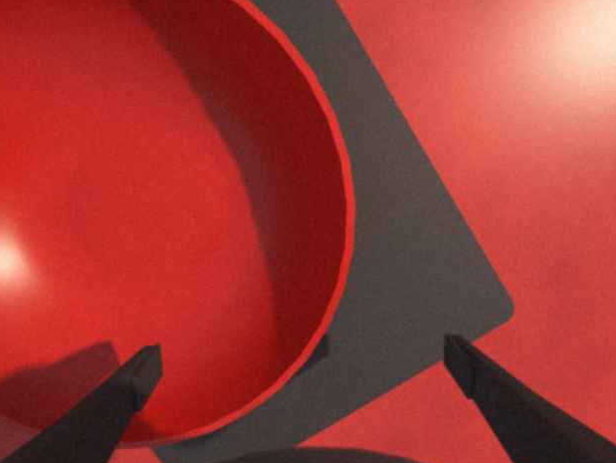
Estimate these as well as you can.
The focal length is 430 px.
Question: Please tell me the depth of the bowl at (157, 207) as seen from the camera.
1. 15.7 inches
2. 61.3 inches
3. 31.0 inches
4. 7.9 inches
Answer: 4. 7.9 inches

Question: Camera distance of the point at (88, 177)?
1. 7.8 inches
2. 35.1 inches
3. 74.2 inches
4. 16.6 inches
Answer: 1. 7.8 inches

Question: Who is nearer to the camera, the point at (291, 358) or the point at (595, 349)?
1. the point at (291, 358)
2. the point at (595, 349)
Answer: 1. the point at (291, 358)

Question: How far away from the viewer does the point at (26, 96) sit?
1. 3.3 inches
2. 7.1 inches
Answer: 2. 7.1 inches

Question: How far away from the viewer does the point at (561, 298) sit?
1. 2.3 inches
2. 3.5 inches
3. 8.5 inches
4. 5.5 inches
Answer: 3. 8.5 inches

